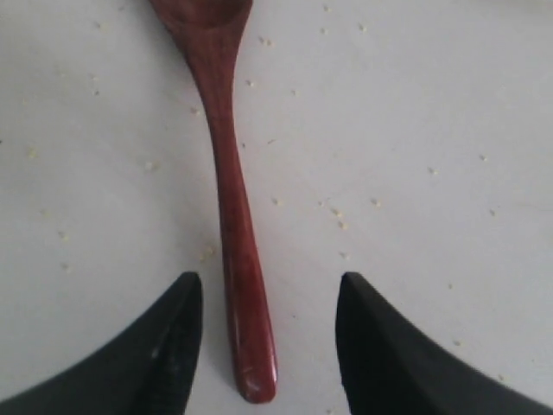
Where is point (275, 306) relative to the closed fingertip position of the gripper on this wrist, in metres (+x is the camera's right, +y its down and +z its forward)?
(0.001, 0.012, 0.040)

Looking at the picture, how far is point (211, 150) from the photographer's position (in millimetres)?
159

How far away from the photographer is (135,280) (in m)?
0.15

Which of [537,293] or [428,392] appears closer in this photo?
[428,392]

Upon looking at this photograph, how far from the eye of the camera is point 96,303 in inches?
5.91

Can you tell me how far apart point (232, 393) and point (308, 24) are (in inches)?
5.59

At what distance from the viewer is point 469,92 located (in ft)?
0.58

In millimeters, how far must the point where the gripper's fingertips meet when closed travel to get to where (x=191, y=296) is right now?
29

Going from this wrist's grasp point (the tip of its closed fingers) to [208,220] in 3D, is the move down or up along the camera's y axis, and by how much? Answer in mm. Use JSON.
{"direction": "up", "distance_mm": 20}

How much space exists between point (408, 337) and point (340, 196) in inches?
3.40

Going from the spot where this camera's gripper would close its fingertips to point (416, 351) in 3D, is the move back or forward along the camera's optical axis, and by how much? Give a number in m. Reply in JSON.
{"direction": "back", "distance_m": 0.041}

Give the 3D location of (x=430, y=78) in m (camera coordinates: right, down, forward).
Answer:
(0.064, -0.045, 0.175)

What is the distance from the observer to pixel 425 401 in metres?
0.06

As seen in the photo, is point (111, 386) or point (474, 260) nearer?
point (111, 386)

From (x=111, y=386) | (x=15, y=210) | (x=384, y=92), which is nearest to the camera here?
(x=111, y=386)

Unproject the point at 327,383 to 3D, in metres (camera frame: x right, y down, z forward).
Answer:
(0.020, 0.073, 0.162)

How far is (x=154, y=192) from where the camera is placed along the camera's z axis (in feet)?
0.51

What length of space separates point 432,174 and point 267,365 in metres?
0.10

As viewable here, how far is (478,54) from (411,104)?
0.04 m

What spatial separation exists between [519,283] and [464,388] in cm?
13.1

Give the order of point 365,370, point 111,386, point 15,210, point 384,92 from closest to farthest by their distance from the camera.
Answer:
1. point 111,386
2. point 365,370
3. point 15,210
4. point 384,92

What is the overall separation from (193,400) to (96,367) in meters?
0.09

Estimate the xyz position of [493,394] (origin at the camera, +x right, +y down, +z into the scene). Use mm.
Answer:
(34, 31, 66)

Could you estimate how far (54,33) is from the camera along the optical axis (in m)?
0.15

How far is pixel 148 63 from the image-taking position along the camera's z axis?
15.7cm

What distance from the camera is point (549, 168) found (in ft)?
0.60

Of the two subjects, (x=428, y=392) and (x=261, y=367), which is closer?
(x=428, y=392)
